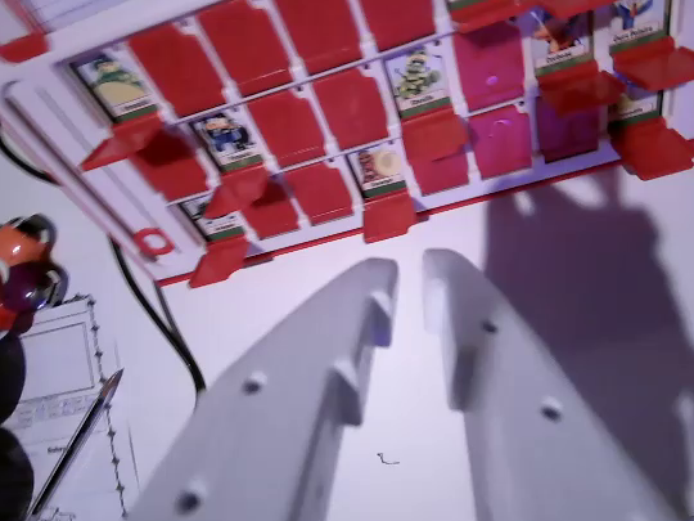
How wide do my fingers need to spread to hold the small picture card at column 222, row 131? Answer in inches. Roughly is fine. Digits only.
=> 1
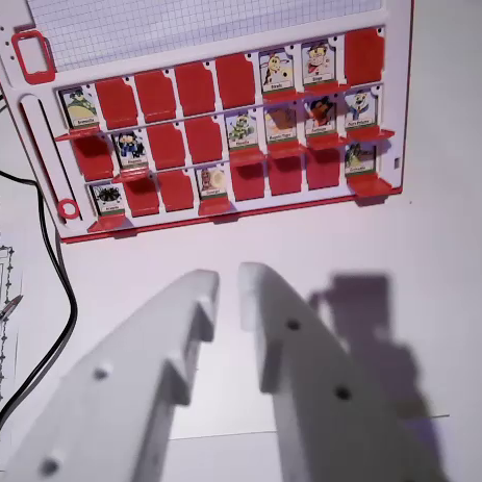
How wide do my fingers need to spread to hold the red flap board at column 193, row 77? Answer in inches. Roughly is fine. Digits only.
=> 1
